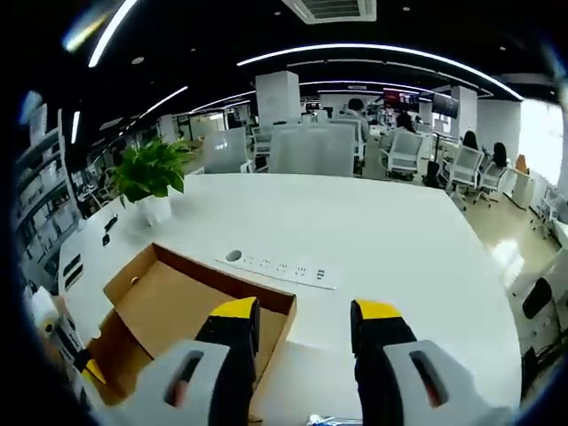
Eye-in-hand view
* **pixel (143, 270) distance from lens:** 9.9 inches.
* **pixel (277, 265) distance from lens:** 15.7 inches.
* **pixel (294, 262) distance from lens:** 16.0 inches.
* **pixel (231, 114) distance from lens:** 174.1 inches.
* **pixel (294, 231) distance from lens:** 20.0 inches.
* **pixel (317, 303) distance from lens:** 12.2 inches.
